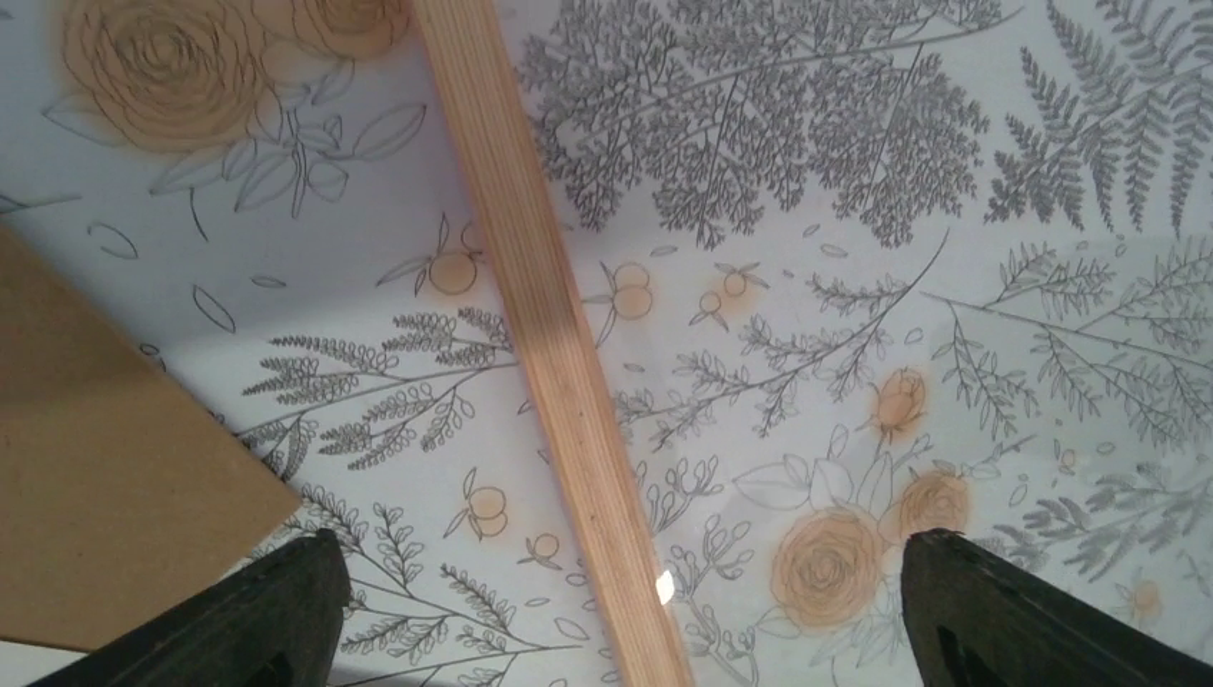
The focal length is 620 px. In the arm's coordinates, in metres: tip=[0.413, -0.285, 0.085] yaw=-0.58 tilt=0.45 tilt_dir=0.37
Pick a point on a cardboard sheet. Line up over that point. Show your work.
Cardboard sheet: at (140, 500)
Spot straight below the gripper: (550, 458)
Offset right in the image ≈ -0.095 m
Offset up in the image ≈ -0.003 m
Image right, in the arm's axes = (cos(yaw), sin(yaw)) = (cos(-0.58), sin(-0.58)) = (0.836, -0.548)
Image up, in the arm's axes = (-sin(yaw), cos(yaw)) = (0.548, 0.836)
Move = offset right * image right + offset up * image up = -0.095 * (0.836, -0.548) + (-0.003) * (0.548, 0.836) = (-0.081, 0.050) m
New position = tip + move = (0.413, -0.285) + (-0.081, 0.050) = (0.332, -0.235) m
Length of the move = sqrt((-0.081)^2 + 0.050^2) = 0.095 m
Lined up before the move (within 0.02 m)? 0.095 >= 0.02, so no
